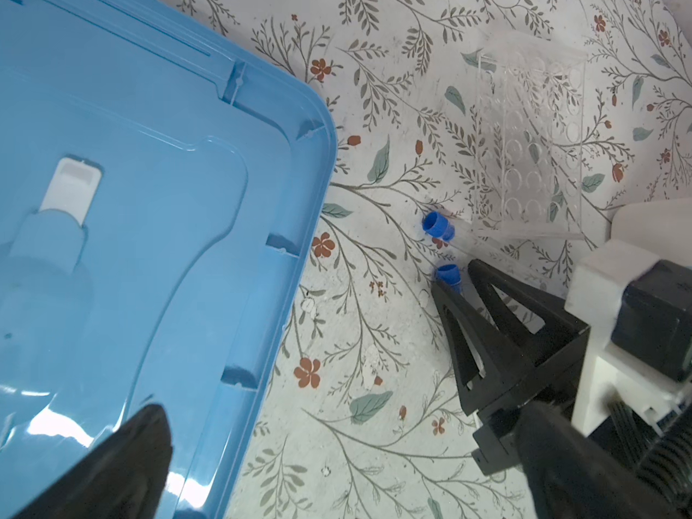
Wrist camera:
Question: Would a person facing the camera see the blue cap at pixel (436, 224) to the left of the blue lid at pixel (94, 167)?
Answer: yes

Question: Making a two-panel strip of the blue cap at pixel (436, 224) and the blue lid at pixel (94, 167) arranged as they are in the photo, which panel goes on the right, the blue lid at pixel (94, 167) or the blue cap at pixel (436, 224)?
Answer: the blue cap

